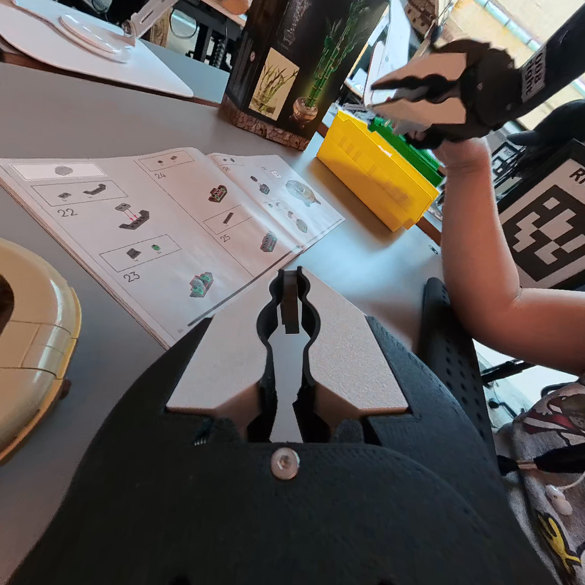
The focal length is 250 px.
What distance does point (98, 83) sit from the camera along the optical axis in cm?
28.6

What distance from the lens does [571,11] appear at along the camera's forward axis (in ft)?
12.291

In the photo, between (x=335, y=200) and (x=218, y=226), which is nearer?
(x=218, y=226)

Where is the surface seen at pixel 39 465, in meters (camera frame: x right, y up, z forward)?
(-0.105, -0.072, 0.101)

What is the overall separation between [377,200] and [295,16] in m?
0.336

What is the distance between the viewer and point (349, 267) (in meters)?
0.354

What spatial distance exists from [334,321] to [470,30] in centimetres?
777.5

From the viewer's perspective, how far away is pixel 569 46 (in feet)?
0.687

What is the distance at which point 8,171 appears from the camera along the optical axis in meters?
0.166

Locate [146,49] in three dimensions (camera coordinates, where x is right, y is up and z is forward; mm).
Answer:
(-243, 402, 407)

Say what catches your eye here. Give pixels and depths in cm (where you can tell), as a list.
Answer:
- tan bowl-shaped lego build [31, 332]: 8.3 cm
- open instruction booklet [164, 221]: 21.5 cm
- grey table [95, 120]: 24.4 cm
- yellow bin [373, 177]: 54.1 cm
- green bin [408, 145]
- dark lego box [285, 63]: 39.1 cm

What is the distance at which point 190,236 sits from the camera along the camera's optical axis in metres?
0.221

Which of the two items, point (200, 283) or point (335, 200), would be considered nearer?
point (200, 283)

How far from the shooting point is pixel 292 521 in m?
0.043

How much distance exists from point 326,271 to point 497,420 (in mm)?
2136

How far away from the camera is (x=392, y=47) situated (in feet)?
3.812

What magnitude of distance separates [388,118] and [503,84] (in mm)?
128

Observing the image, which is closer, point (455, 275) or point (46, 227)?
point (46, 227)
